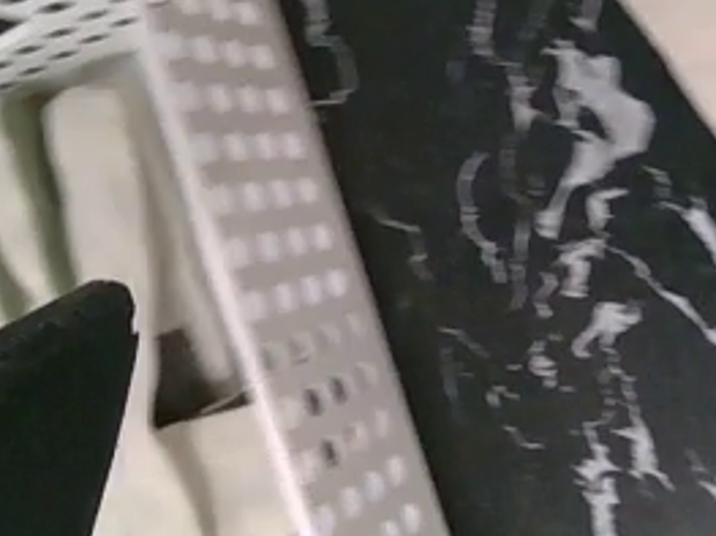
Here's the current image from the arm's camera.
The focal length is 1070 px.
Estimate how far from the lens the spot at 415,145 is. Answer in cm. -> 34.0 centimeters
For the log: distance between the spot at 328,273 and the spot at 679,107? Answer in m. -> 0.116 meters
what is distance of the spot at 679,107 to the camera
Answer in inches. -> 11.8 inches
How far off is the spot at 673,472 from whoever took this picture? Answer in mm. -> 313 millimeters
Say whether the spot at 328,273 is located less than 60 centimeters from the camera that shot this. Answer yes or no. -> Yes
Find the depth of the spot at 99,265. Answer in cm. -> 36.2 centimeters
